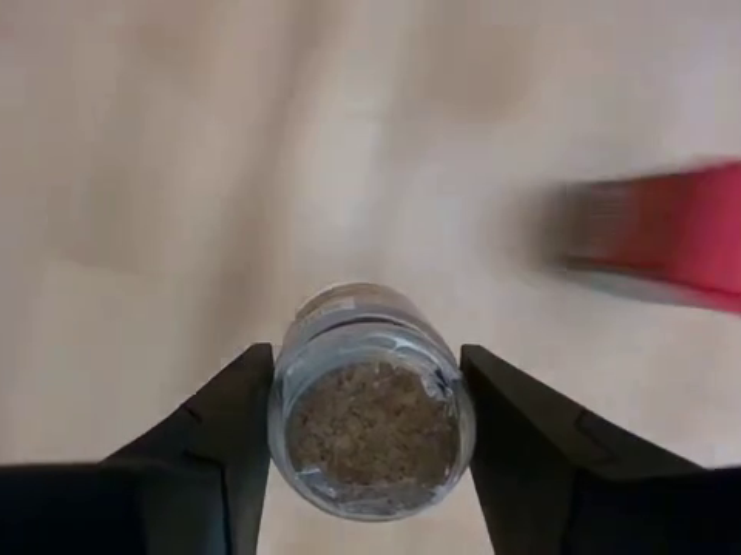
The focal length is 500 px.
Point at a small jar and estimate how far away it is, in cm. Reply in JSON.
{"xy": [369, 406], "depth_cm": 8.6}
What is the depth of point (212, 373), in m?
0.222
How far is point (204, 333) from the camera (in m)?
0.220
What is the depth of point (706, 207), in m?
0.152
